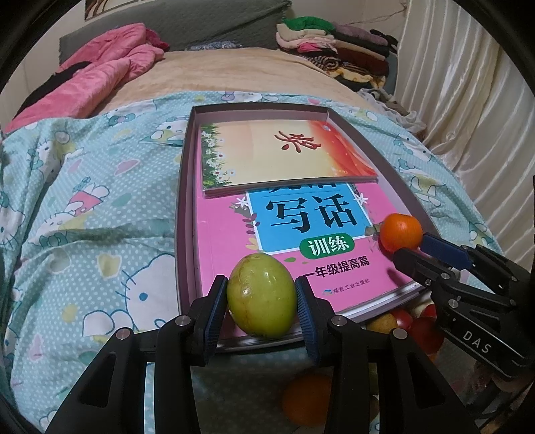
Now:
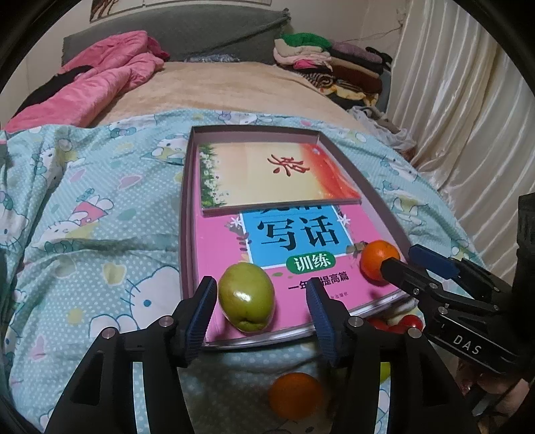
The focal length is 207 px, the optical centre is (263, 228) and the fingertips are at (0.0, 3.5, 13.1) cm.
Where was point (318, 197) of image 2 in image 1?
[332, 174]
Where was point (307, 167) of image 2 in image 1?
[318, 143]
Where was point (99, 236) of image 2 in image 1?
[92, 225]
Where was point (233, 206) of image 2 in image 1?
[239, 185]
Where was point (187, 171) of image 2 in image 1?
[187, 152]
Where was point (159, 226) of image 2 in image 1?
[157, 210]
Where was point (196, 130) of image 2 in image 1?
[197, 110]
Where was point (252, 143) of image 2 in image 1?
[257, 121]
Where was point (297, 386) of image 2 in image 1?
[315, 389]
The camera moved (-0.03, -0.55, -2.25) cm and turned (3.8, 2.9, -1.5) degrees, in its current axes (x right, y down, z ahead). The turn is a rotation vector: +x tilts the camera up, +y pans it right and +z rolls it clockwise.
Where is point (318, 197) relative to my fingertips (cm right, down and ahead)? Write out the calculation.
In image 1: (332, 174)
Lens distortion: small
With the camera's turn undone = (332, 174) rotated by (-3.8, -2.9, 1.5) degrees = (321, 191)
Shift in y = 191 - 197 = -6 px, too small to triangulate
Estimated depth ≈ 23.8 cm
Right of the camera ≈ 6.5 cm
Down from the camera ≈ -3.7 cm
Offset = (right, down, depth) - fingertips = (6.5, -3.7, 23.8) - (0.0, 3.5, 13.1) = (6.5, -7.2, 10.7) cm
Is that point where the fingertips would close? no
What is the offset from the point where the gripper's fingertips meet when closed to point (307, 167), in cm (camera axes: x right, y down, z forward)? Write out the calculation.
In image 1: (318, 143)
Lens distortion: small
With the camera's turn undone = (318, 143) rotated by (-3.8, -2.9, 1.5) degrees = (308, 161)
Shift in y = 161 - 167 = -6 px, too small to triangulate
Estimated depth ≈ 27.8 cm
Right of the camera ≈ 6.2 cm
Down from the camera ≈ -8.7 cm
Offset = (right, down, depth) - fingertips = (6.2, -8.7, 27.8) - (0.0, 3.5, 13.1) = (6.2, -12.2, 14.7) cm
Is that point where the fingertips would close? no
